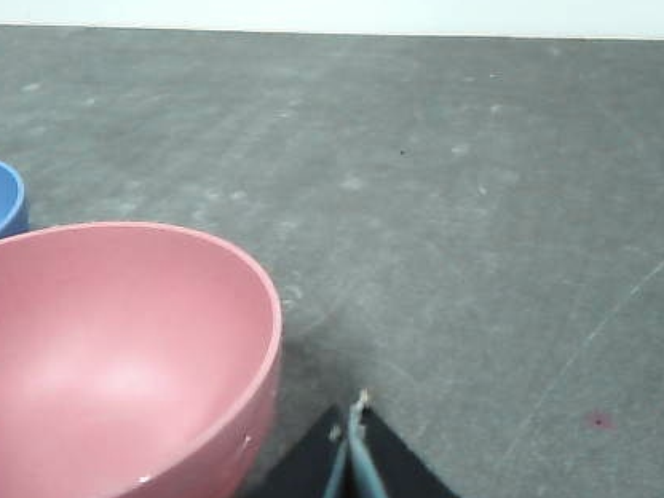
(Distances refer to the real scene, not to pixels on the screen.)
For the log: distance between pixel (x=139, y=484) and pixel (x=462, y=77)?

~53.8 cm

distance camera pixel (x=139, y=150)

I'd say 54.3 cm.

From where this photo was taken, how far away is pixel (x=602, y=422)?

Close to 28.2 cm.

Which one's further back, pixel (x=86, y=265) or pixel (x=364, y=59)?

Pixel (x=364, y=59), I'd say.

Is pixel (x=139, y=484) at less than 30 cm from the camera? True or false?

true

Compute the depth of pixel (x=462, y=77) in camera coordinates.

63.7 cm from the camera.

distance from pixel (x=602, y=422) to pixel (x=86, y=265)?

About 21.4 cm, straight-line.

